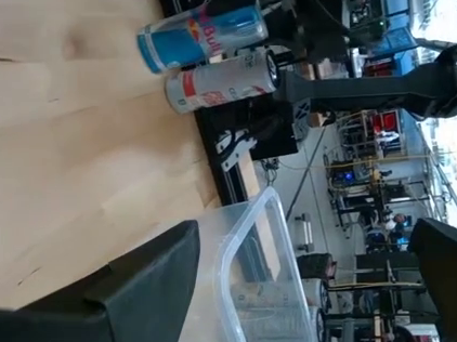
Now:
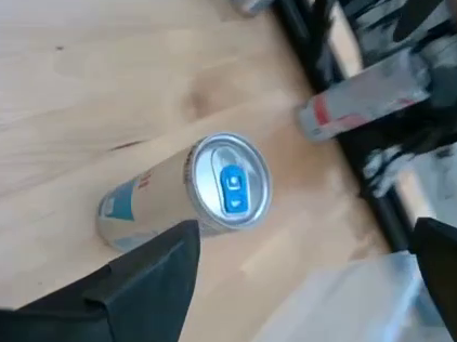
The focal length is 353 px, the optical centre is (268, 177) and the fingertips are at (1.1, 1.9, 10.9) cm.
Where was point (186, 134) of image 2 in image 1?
[63, 69]
